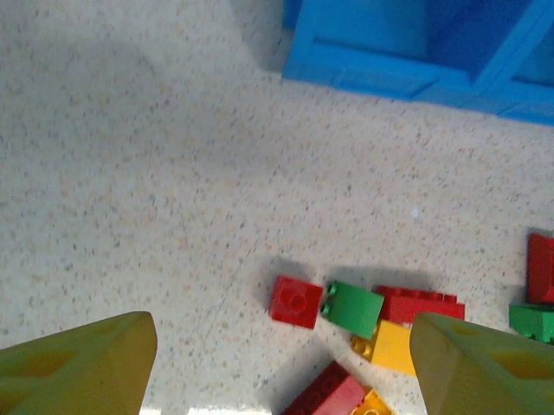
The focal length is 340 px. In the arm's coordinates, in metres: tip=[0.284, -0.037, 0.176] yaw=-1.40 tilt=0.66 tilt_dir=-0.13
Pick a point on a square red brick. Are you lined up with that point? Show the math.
Square red brick: at (296, 303)
Going straight down, the gripper lands at: (233, 284)
Gap right in the image ≈ 0.044 m
Gap up in the image ≈ -0.012 m
Image right, in the arm's axes = (cos(yaw), sin(yaw)) = (cos(-1.40), sin(-1.40)) = (0.170, -0.985)
Image up, in the arm's axes = (-sin(yaw), cos(yaw)) = (0.985, 0.170)
Move = gap right · image right + gap up · image up = 0.044 · (0.170, -0.985) + (-0.012) · (0.985, 0.170) = (-0.004, -0.045) m
New position = tip + move = (0.284, -0.037) + (-0.004, -0.045) = (0.280, -0.082) m
Distance to move = √((-0.004)² + (-0.045)²) = 0.045 m
Lined up (within 0.02 m)? 0.045 ≥ 0.02, so no
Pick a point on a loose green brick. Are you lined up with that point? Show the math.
Loose green brick: at (352, 307)
Going straight down, the gripper lands at: (233, 284)
Gap right in the image ≈ 0.085 m
Gap up in the image ≈ -0.016 m
Image right, in the arm's axes = (cos(yaw), sin(yaw)) = (cos(-1.40), sin(-1.40)) = (0.170, -0.985)
Image up, in the arm's axes = (-sin(yaw), cos(yaw)) = (0.985, 0.170)
Move = gap right · image right + gap up · image up = 0.085 · (0.170, -0.985) + (-0.016) · (0.985, 0.170) = (-0.001, -0.086) m
New position = tip + move = (0.284, -0.037) + (-0.001, -0.086) = (0.283, -0.123) m
Distance to move = √((-0.001)² + (-0.086)²) = 0.086 m
Lined up (within 0.02 m)? 0.086 ≥ 0.02, so no
